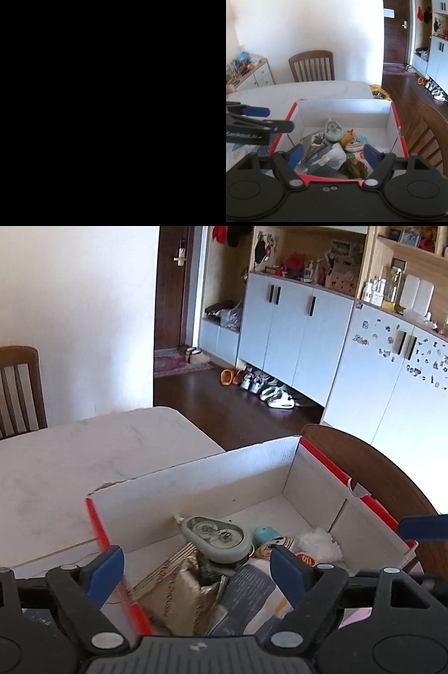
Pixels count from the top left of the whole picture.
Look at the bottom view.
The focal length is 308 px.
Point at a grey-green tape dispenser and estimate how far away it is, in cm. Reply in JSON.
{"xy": [217, 538], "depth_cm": 31.7}
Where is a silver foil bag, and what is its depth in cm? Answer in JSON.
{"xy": [181, 593], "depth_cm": 27.8}
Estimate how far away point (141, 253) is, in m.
0.963
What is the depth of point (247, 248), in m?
2.261
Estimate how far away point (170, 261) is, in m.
2.389
